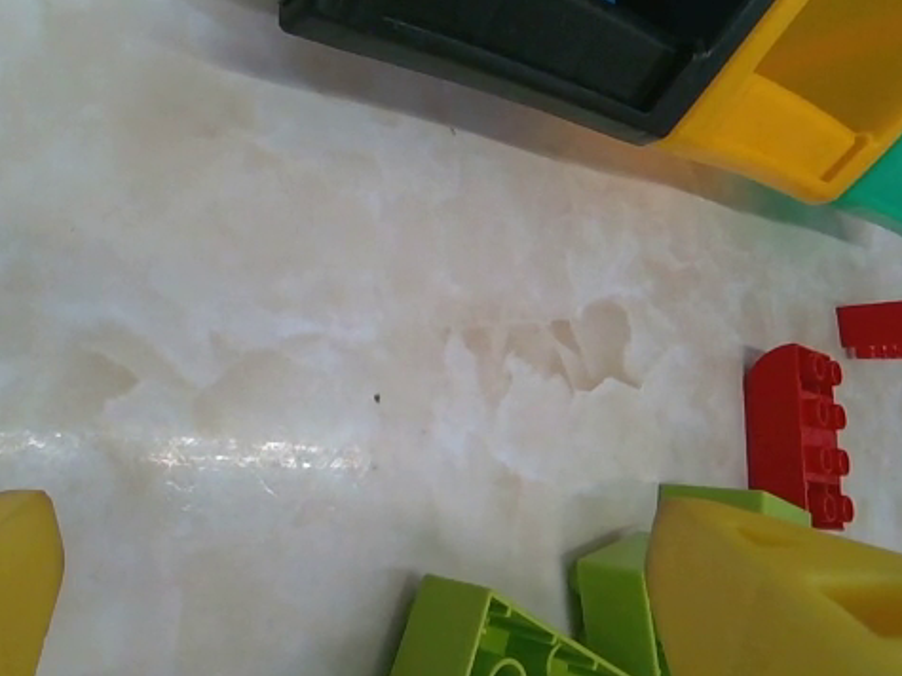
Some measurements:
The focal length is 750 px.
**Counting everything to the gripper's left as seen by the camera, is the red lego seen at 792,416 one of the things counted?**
no

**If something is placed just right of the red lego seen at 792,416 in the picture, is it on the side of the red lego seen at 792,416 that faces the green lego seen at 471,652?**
no

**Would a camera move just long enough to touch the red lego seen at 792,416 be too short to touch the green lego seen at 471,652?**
no

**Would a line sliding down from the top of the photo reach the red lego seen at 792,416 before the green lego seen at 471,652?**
yes

